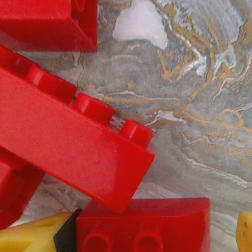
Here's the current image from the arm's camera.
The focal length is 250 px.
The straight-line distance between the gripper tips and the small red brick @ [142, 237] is 22 millimeters.
